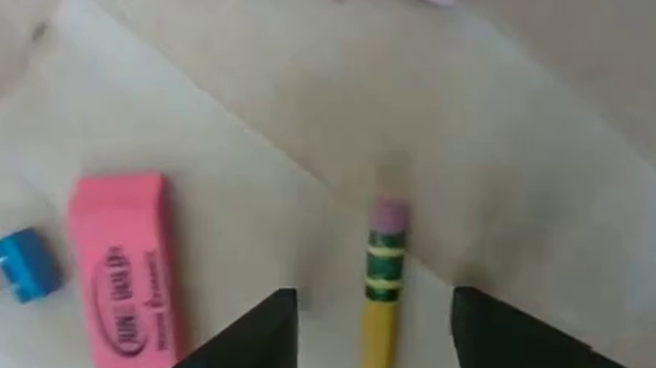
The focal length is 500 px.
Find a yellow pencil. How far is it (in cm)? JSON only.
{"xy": [378, 357], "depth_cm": 10.6}
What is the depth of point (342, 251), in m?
0.104
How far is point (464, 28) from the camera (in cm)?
9.4
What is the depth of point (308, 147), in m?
0.100
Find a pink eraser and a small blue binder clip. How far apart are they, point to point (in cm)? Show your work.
Pink eraser: at (120, 301), depth ~ 10.6 cm
Small blue binder clip: at (2, 268), depth ~ 11.0 cm
Offset in the image plane ~ 2.9 cm
Depth offset = 11.0 - 10.6 = 0.4 cm
Distance = sqrt(offset in the image plane**2 + depth offset**2) = sqrt(2.9**2 + 0.4**2) = 2.9 cm
